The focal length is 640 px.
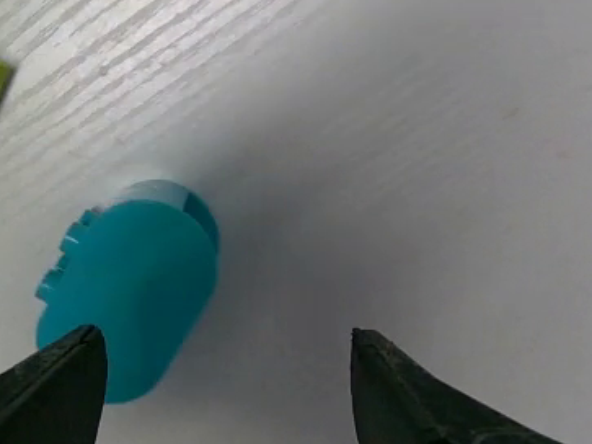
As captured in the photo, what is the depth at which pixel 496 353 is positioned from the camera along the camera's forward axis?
22.1 cm

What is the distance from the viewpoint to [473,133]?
20.2cm

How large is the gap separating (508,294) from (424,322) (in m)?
0.029

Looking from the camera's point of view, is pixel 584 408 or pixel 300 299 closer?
pixel 300 299

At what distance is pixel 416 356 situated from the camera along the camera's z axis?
21.8cm

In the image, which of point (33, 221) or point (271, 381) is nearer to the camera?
point (33, 221)

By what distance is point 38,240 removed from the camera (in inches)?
7.73

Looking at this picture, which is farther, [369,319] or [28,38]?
[369,319]

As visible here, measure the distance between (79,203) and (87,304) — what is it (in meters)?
0.040

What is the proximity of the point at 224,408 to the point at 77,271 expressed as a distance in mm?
78

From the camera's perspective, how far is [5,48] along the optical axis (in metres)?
0.183

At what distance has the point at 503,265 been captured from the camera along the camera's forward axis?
21.4cm

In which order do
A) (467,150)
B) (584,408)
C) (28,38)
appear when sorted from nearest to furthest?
1. (28,38)
2. (467,150)
3. (584,408)

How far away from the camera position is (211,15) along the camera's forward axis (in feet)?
0.613

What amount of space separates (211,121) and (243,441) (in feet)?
0.362

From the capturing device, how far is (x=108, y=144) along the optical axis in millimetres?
192

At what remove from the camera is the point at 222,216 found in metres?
0.200

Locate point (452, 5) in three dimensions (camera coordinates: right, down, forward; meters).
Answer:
(0.045, -0.062, 0.193)

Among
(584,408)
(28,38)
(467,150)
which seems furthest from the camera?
(584,408)

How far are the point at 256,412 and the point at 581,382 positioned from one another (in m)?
0.114

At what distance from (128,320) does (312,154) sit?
75 mm

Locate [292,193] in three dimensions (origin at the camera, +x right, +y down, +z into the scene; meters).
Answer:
(-0.001, -0.009, 0.201)

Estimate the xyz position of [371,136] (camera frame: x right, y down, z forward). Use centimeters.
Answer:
(2.3, -2.6, 20.0)
